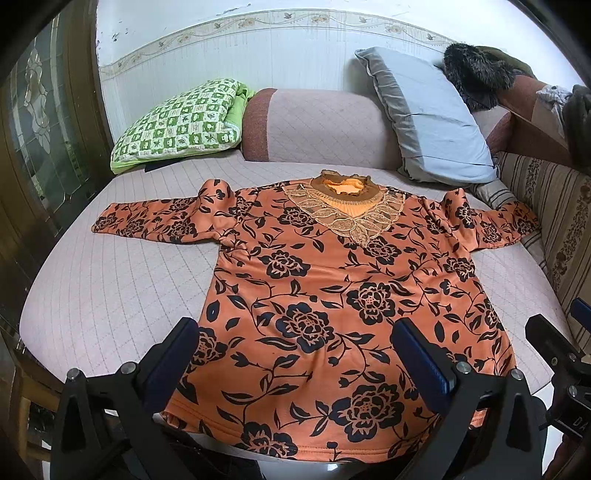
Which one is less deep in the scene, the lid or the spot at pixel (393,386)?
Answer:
I'd need a view that shows the lid, and this one doesn't.
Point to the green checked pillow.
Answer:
(181,122)
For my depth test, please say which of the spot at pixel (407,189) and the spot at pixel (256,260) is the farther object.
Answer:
The spot at pixel (407,189) lies farther out.
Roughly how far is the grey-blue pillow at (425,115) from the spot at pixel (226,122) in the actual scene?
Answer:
Straight line: 59.3 centimetres.
